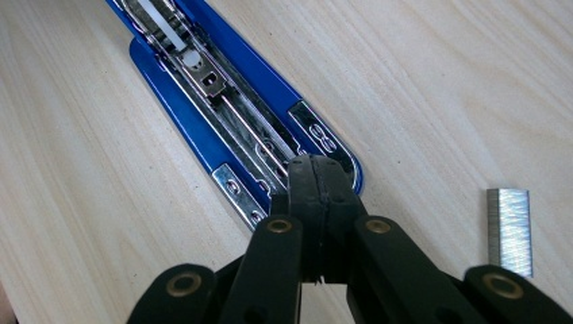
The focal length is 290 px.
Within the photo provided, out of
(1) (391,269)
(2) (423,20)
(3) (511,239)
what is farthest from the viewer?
(2) (423,20)

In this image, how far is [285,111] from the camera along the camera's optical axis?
5.24 inches

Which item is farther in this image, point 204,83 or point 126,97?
point 126,97

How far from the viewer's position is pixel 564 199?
5.01 inches

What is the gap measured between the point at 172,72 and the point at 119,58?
0.044 meters

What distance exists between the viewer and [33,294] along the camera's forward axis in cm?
14.6

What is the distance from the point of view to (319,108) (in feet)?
0.474

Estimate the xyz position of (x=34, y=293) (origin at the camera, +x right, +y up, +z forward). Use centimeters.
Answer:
(-12.5, -6.6, 14.6)

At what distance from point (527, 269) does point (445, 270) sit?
0.030 metres

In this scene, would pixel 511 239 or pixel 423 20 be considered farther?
pixel 423 20

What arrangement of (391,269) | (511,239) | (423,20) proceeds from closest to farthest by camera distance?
(391,269) → (511,239) → (423,20)

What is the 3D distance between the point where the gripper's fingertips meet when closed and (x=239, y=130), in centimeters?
4.1

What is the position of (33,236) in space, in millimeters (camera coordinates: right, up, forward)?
(-130, -39, 150)

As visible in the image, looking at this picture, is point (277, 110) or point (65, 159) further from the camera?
point (65, 159)

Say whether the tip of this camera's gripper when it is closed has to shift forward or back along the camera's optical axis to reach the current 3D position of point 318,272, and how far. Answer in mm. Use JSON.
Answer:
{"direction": "back", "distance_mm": 34}

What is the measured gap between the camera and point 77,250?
14.6cm

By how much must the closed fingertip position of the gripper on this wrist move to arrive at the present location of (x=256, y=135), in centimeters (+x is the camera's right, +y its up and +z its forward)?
(-2.2, 1.8, 1.9)

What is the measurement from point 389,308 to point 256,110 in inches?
3.92

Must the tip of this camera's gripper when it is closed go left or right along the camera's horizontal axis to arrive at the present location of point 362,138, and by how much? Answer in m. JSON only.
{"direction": "right", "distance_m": 0.028}

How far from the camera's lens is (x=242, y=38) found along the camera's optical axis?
0.478 feet

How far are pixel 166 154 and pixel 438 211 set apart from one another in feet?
0.436

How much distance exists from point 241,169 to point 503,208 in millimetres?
113

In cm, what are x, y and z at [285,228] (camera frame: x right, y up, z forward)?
(0.0, -1.6, 7.0)

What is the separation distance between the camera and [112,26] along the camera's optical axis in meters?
0.164

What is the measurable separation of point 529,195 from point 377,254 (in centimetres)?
11.2

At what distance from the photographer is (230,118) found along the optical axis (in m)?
0.133

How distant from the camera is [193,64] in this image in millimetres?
134
